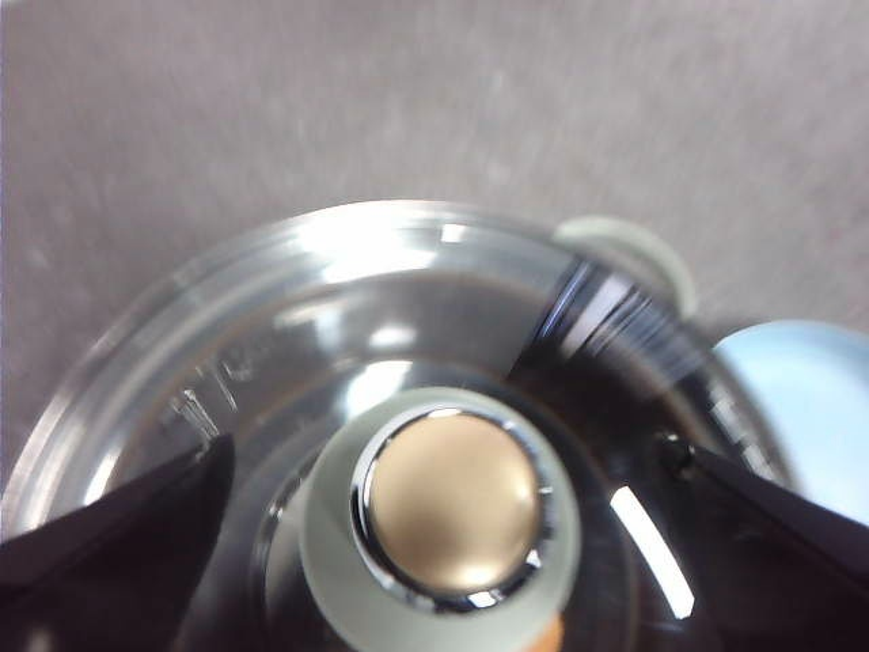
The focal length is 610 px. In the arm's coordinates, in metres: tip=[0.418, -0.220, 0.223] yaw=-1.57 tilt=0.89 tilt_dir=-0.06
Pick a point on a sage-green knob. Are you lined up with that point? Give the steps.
Sage-green knob: at (441, 510)
Going straight down, the gripper lands at: (440, 468)
Offset right in the image ≈ 0.000 m
Offset up in the image ≈ -0.009 m
Image right, in the arm's axes = (cos(yaw), sin(yaw)) = (cos(-1.57), sin(-1.57)) = (0.001, -1.000)
Image up, in the arm's axes = (-sin(yaw), cos(yaw)) = (1.000, 0.001)
Move = offset right * image right + offset up * image up = 0.000 * (0.001, -1.000) + (-0.009) * (1.000, 0.001) = (-0.009, 0.000) m
Target = tip + move = (0.418, -0.220) + (-0.009, 0.000) = (0.409, -0.220) m
Length of the move = sqrt((-0.009)^2 + 0.000^2) = 0.009 m
Lined up (within 0.02 m)? 0.009 < 0.02, so yes
